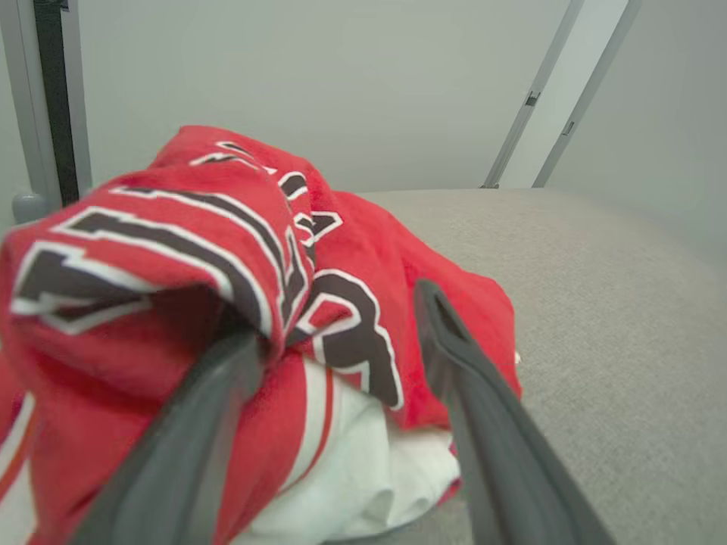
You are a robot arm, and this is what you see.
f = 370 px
How far away from the viewer does point <479, 155> sit (millimeters)? A rough figure will do. Don't use digits.
=> one thousand sixty-nine millimetres
Who is nearer to the camera, point <410, 83> or point <440, 123>?
=> point <410, 83>
Distance to point <671, 67> exceeds distance to point <705, 364> by how much (millimeters)? A rough figure will do. Don't use digits.
=> four hundred forty-seven millimetres
Looking at this photo, what's the depth of point <666, 60> (millimeters)? A rough figure will do. Don't use digits.
=> seven hundred forty-four millimetres
How far does the camera sit from point <664, 128> (millimeters)? A rough figure will do. Don't use digits.
=> seven hundred sixty-nine millimetres
Let me check the distance from point <666, 60> to point <671, 67>. (Unit: millimeters) A rough figure will do. Don't use digits.
=> nineteen millimetres
